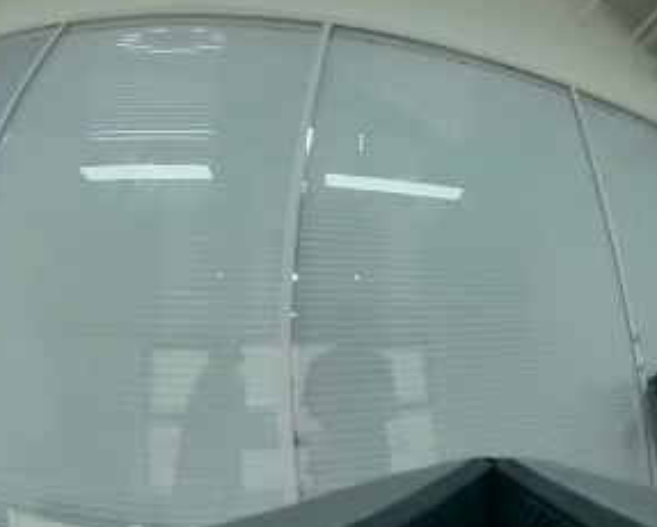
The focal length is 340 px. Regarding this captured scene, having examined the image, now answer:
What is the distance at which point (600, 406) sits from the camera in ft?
2.36

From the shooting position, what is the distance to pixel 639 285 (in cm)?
84.3

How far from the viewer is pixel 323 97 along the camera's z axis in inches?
41.58

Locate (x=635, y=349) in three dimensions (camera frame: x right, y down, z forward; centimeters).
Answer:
(93.4, 27.8, 76.6)

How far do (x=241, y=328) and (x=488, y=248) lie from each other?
0.66 m

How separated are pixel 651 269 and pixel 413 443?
41.46 inches

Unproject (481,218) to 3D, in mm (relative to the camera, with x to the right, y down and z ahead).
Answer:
(427, -136, 924)

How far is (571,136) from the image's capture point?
3.478 feet

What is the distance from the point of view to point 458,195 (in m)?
0.95

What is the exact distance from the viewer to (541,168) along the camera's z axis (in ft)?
3.27

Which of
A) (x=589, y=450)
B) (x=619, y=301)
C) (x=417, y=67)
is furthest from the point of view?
(x=417, y=67)

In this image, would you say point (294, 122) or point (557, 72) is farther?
point (557, 72)

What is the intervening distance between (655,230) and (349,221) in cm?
118.2

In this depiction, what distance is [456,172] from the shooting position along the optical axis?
97.5cm

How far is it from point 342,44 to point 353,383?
1089mm

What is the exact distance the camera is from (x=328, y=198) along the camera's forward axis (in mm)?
937

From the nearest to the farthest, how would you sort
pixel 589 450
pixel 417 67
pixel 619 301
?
pixel 589 450
pixel 619 301
pixel 417 67

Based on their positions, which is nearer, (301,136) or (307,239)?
(307,239)

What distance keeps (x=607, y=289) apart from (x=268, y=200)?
104.6 cm

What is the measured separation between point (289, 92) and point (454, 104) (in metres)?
0.53

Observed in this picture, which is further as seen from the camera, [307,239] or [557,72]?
[557,72]

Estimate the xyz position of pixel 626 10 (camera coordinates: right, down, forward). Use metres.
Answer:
(1.739, -1.813, 1.435)

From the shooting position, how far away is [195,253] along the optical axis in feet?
2.88
